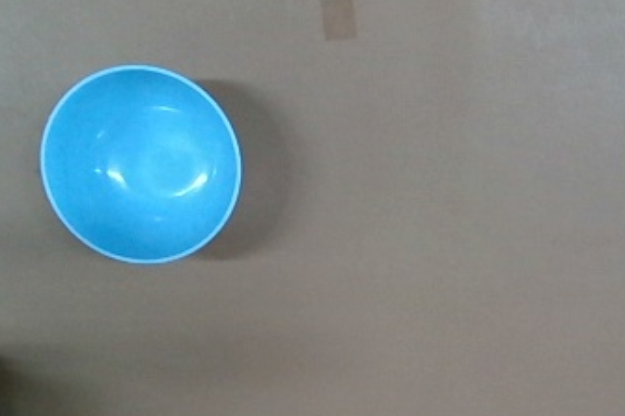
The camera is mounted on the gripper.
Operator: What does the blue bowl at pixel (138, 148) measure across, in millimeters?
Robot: 133 millimeters
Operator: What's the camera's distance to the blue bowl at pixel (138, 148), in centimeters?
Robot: 52.8 centimeters
